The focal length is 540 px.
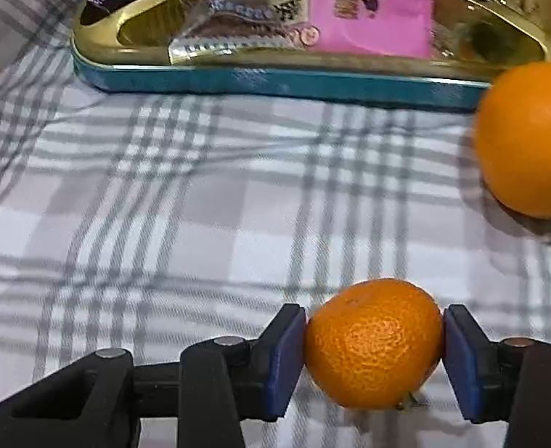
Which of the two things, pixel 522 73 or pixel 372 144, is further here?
pixel 372 144

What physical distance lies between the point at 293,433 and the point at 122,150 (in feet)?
0.51

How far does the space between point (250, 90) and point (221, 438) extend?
0.715 ft

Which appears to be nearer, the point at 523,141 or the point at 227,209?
the point at 523,141

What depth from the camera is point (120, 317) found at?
20.7 cm

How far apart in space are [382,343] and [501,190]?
0.12 meters

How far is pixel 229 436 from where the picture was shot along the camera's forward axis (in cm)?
7.4

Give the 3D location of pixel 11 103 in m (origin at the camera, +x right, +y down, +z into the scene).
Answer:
(-0.152, -0.064, 0.277)

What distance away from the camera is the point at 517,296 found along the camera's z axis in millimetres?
204

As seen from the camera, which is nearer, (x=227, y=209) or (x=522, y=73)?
(x=522, y=73)

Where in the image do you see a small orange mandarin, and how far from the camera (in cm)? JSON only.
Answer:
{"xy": [372, 341], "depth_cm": 12.7}

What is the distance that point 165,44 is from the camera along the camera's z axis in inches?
10.56

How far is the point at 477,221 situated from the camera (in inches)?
8.85

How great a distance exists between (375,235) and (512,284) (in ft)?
0.20

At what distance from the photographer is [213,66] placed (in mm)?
261

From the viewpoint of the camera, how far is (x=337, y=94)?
263 millimetres

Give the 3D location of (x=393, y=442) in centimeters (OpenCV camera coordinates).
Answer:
(3.9, 7.8, 17.7)

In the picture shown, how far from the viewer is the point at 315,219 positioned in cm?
23.0
